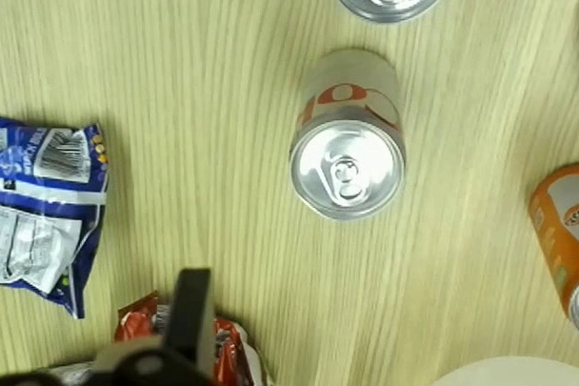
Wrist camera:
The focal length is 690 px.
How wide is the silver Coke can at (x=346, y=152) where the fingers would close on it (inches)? Around 1.9 inches across.
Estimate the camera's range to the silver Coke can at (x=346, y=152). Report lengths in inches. Approximately 12.8 inches.
